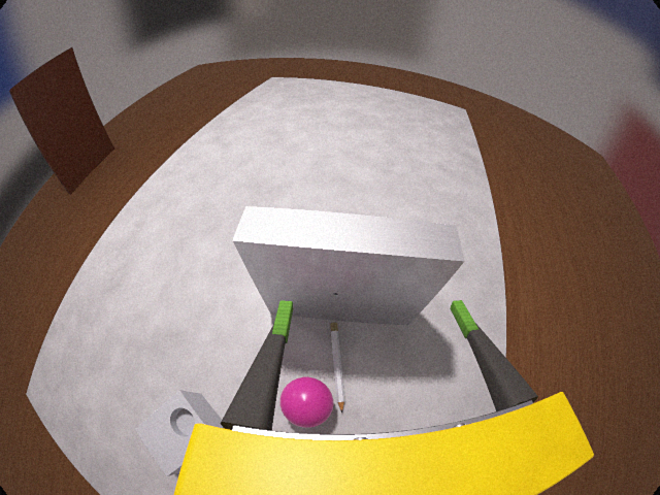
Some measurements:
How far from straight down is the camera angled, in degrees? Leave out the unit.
35

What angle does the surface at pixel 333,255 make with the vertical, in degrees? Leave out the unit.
1

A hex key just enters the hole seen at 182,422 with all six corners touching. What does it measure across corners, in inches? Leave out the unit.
1.5

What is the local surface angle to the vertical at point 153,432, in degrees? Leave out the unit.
90

